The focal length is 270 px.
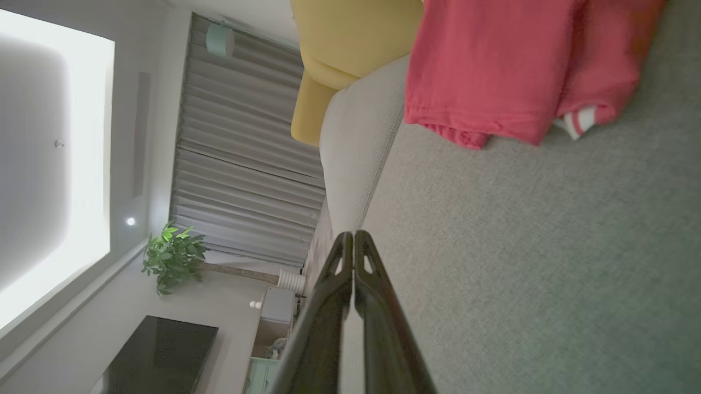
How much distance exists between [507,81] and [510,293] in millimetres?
120

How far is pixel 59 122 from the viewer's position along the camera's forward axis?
85.56 inches

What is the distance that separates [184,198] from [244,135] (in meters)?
1.232

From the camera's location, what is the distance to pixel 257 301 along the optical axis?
3.274 meters

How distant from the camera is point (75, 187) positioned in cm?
254.2

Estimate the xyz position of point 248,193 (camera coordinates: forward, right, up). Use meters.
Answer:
(3.789, -1.438, 0.359)

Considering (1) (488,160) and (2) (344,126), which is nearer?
(1) (488,160)

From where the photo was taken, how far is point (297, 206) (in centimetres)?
395.4

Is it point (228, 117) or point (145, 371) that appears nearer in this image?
point (145, 371)

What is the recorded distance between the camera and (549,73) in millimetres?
131

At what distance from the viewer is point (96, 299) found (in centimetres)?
269.0

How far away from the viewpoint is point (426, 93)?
231 mm

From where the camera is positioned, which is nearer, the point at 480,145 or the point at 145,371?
the point at 480,145

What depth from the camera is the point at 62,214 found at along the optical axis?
247.6cm

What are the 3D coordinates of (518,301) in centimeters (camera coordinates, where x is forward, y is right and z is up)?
(14.4, 9.0, -4.4)

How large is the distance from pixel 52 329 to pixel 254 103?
303.6cm

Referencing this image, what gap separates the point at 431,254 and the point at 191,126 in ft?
13.033
